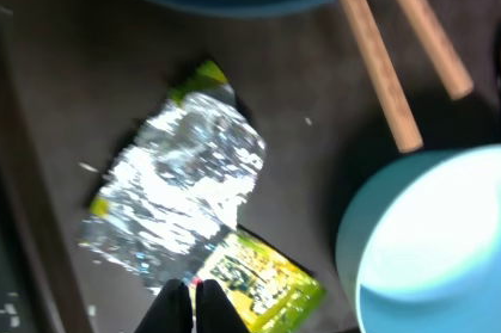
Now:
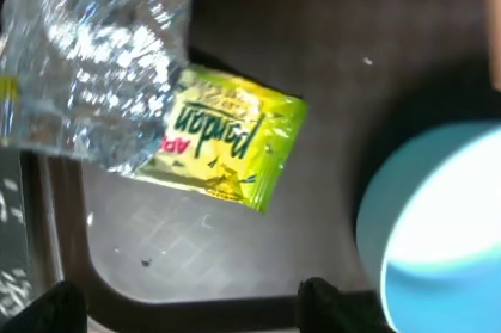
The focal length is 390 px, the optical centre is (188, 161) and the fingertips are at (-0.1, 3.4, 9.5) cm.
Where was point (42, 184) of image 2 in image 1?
[41, 291]
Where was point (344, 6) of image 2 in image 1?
[275, 81]
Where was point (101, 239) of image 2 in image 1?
[106, 326]
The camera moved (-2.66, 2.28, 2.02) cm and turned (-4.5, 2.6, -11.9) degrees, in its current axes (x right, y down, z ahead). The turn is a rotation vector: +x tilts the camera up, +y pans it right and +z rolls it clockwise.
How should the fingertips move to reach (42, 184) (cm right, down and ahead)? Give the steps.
Same point in image 1: (41, 291)
Lens distortion: small
Without the rotation = (41, 291) rotated by (4.5, -2.6, 11.9) degrees = (3, 226)
Shift in y = 226 − 184 = 42 px
Pixels from centre = 226 − 161 = 65 px
Depth = (focal length × move down − pixels from centre × move ahead) ÷ shift = (390 × 2.28 − 65 × 2.02) ÷ 42 = (889.2 − 131.3) ÷ 42 = 757.9 ÷ 42 = 18.0 cm
Right of the camera = (x − centre x) × depth ÷ focal length = (42 − 188) × 18.0 ÷ 390 = -6.7 cm
Down from the camera = (y − centre y) × depth ÷ focal length = (184 − 161) × 18.0 ÷ 390 = 1.1 cm
From the fingertips = (right, down, depth) − fingertips = (-6.7, 1.1, 18.0) − (-0.1, 3.4, 9.5) = (-6.6, -2.3, 8.5) cm
Between the fingers? no
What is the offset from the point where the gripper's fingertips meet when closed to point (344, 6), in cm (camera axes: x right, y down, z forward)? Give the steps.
Same point in image 1: (275, 81)
Lens distortion: small
Without the rotation = (275, 81) rotated by (4.5, -2.6, 11.9) degrees = (276, 68)
Shift in x = 276 − 344 = -68 px
Pixels from centre = 276 − 188 = 88 px
Depth = (focal length × move right − pixels from centre × move ahead) ÷ shift = (390 × (-2.66) − 88 × 2.02) ÷ (-68) = (-1037.4 − 177.76) ÷ (-68) = -1215.16 ÷ (-68) = 17.9 cm
Right of the camera ≈ 7.3 cm
Down from the camera ≈ -7.2 cm
From the fingertips = (right, down, depth) − fingertips = (7.3, -7.2, 17.9) − (-0.1, 3.4, 9.5) = (7.4, -10.6, 8.4) cm
Between the fingers? no
